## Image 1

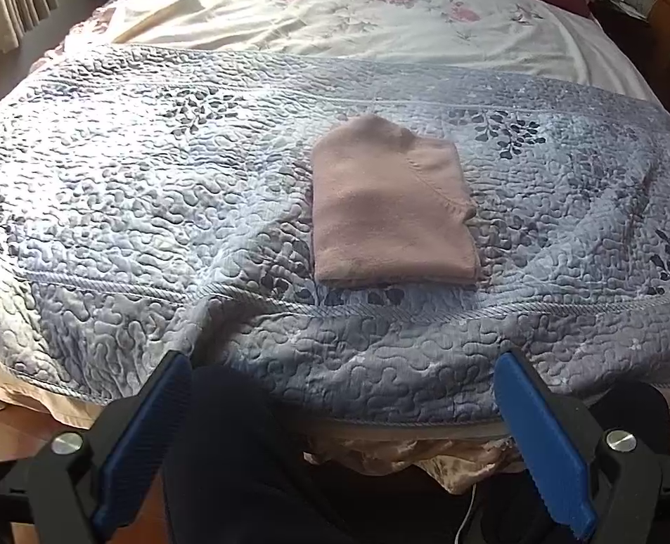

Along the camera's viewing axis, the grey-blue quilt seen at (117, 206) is 60 cm out.
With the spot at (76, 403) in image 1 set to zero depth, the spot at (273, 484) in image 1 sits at -14 cm.
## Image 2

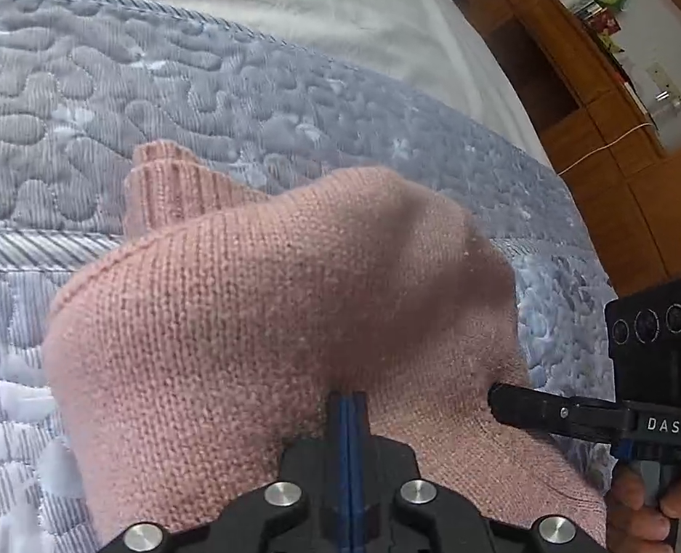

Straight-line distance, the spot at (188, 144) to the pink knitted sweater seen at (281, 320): 14 cm.
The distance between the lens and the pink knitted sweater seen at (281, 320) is 10 cm.
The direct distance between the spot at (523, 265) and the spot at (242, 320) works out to 32 cm.
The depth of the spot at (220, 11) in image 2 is 26 cm.
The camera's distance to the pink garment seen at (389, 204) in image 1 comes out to 58 cm.
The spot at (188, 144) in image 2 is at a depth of 20 cm.
